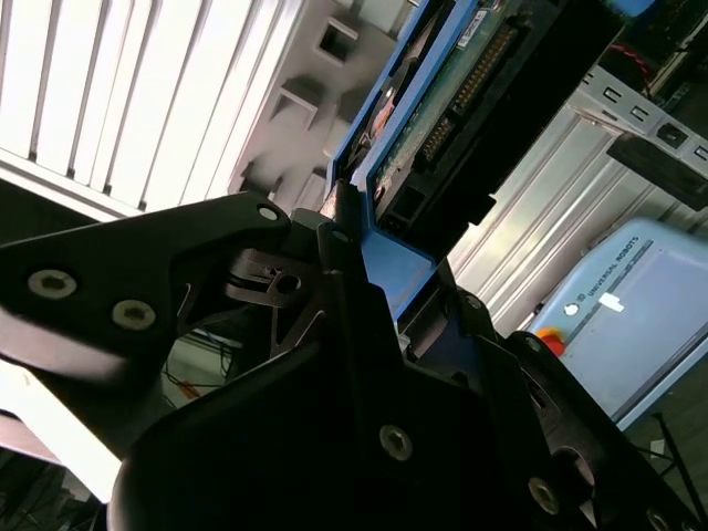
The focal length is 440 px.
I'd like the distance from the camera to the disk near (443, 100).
Around 125 millimetres.

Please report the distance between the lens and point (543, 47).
Around 109 millimetres.

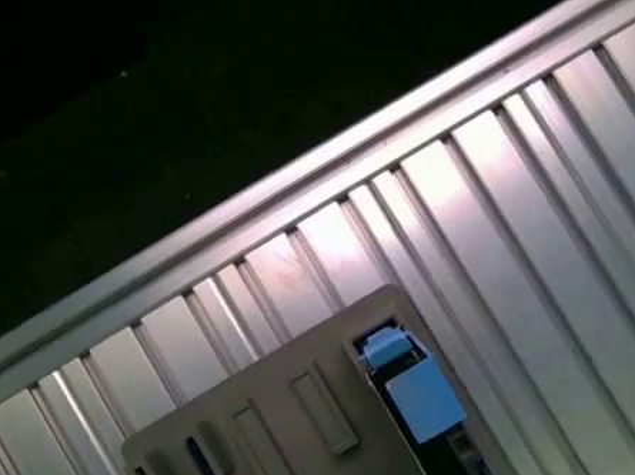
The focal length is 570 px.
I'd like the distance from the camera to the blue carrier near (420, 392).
Around 203 millimetres.

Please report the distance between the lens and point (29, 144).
Around 1270 millimetres.

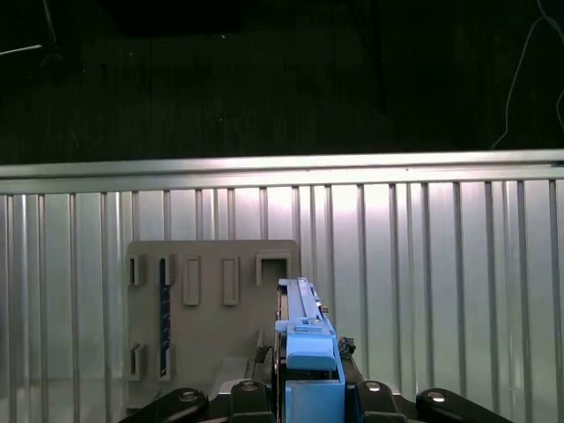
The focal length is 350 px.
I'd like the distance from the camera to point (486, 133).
Around 1240 millimetres.

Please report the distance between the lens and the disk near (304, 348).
Around 130 millimetres.

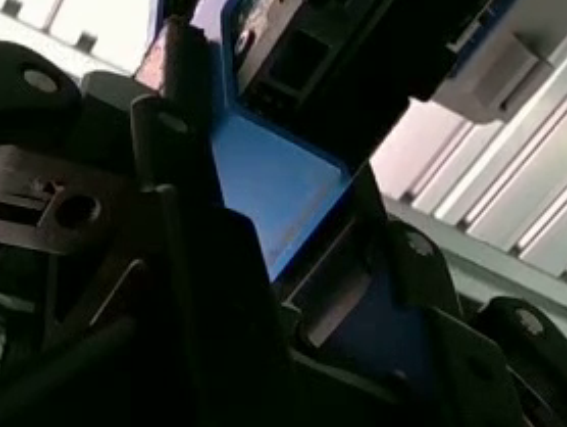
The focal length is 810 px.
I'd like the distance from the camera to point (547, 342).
Around 124 millimetres.

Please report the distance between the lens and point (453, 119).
Around 439 millimetres.

